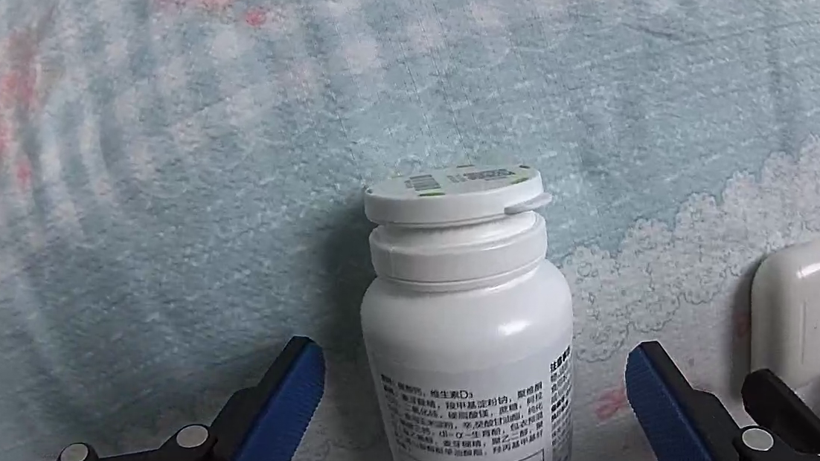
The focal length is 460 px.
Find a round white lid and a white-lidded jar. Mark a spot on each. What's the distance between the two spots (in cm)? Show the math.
Round white lid: pixel (462, 194), depth: about 8.8 cm
White-lidded jar: pixel (466, 311), depth: about 8.6 cm
Difference across the image: about 2.2 cm
Depth difference = 8.8 - 8.6 = 0.2 cm
Total distance = sqrt(difference across the image^2 + depth difference^2) = sqrt(2.2^2 + 0.2^2) = 2.2 cm
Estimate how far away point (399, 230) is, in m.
0.09
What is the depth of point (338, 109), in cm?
11.9
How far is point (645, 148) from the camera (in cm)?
13.9
